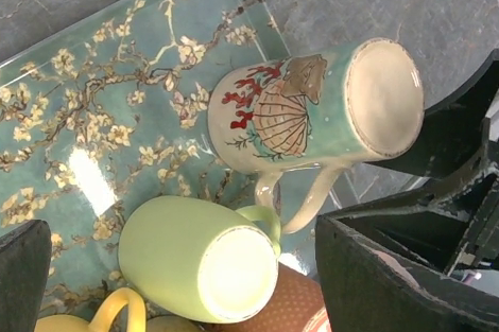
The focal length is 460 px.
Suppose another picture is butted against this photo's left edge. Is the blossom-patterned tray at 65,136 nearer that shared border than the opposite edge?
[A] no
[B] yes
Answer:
B
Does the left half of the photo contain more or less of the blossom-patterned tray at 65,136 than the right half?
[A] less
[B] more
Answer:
B
